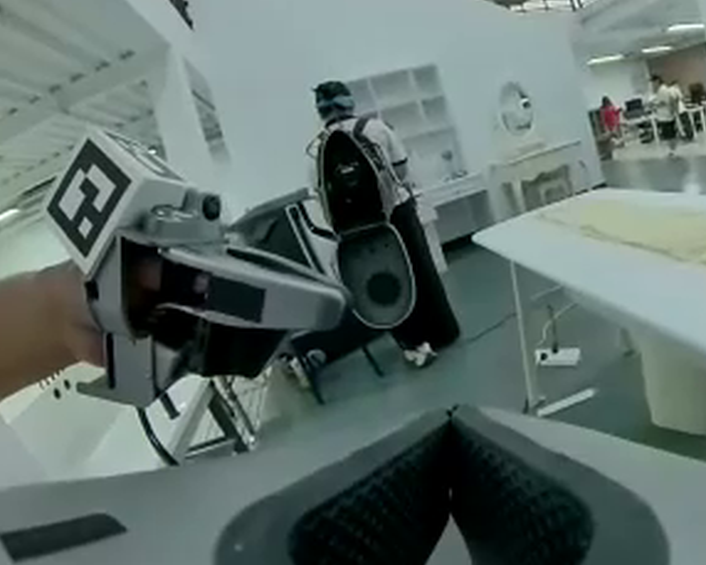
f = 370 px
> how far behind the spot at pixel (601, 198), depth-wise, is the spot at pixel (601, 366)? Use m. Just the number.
0.3
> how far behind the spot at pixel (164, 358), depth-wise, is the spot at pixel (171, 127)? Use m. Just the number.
2.3
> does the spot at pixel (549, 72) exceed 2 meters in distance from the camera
yes
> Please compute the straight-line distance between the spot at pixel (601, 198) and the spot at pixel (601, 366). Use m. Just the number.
0.8
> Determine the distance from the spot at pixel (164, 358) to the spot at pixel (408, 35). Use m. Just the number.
3.9
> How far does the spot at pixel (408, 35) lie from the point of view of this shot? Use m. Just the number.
3.2
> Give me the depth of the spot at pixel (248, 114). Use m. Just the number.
3.3
